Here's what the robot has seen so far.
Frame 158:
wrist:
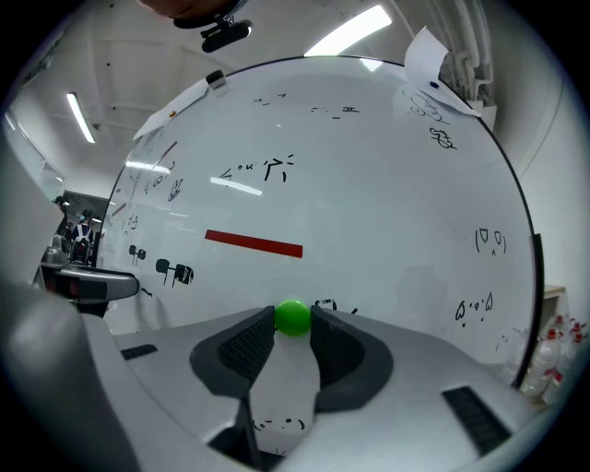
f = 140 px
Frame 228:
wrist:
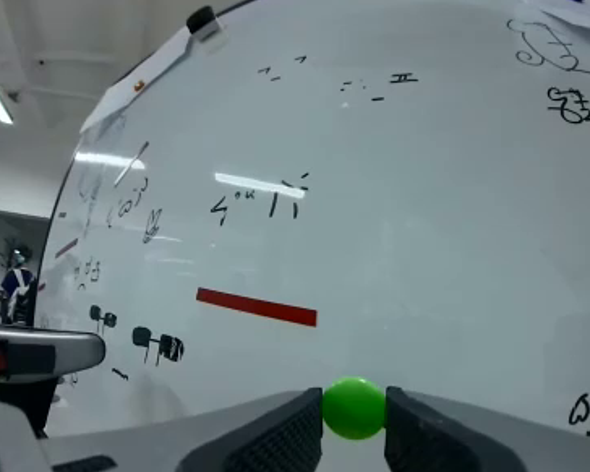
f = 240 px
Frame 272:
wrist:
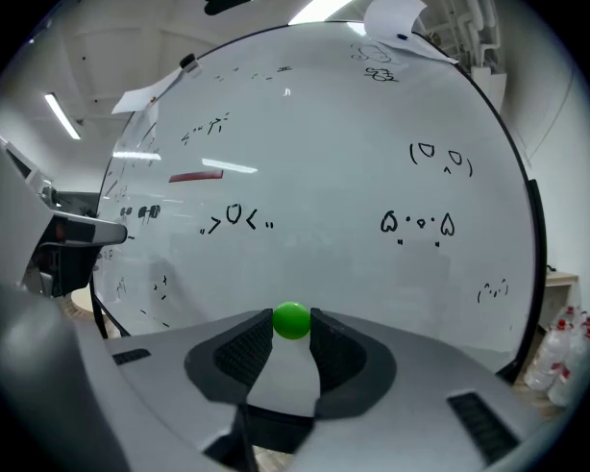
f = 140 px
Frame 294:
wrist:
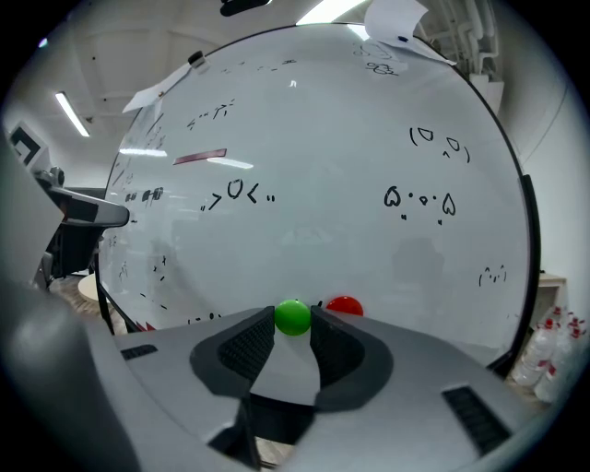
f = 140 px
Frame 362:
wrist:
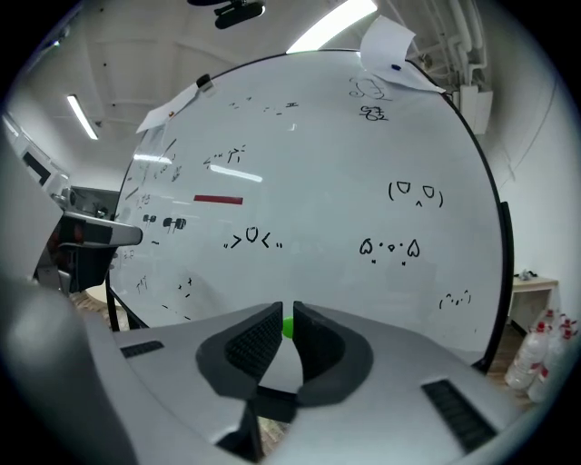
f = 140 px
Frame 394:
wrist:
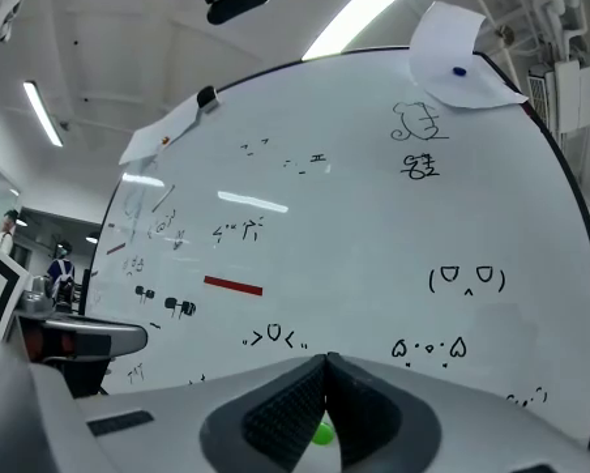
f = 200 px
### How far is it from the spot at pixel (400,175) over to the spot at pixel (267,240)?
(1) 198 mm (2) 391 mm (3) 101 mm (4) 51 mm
1

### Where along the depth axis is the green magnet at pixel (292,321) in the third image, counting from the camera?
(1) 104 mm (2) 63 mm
1

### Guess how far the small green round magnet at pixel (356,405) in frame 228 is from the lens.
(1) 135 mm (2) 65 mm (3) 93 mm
3

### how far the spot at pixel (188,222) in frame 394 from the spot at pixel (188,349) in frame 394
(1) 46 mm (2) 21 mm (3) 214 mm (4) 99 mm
3

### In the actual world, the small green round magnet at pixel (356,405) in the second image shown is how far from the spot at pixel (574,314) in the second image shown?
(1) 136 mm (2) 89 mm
1

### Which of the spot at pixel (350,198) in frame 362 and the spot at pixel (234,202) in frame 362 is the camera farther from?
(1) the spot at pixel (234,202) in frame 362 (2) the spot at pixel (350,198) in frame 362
1

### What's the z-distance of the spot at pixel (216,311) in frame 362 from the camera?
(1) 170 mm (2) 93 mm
1

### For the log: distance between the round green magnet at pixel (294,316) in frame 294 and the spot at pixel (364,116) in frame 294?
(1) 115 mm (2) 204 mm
2

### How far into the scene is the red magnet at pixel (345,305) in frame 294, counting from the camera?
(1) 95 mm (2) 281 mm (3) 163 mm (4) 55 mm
1

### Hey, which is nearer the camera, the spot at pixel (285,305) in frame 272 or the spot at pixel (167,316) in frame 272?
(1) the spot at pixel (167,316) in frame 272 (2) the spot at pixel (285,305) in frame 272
2

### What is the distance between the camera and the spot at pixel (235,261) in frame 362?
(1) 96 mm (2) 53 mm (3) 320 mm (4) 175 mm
4

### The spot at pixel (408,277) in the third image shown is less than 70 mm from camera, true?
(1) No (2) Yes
1

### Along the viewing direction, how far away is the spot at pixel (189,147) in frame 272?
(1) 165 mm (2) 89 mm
1

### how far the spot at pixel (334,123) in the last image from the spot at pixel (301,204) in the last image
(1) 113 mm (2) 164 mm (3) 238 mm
2

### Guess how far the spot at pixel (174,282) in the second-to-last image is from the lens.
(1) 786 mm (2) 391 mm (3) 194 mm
3

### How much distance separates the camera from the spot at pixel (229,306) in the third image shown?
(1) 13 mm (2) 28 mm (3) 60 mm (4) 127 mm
4

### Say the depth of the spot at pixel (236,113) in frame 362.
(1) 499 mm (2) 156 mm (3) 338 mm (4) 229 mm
4

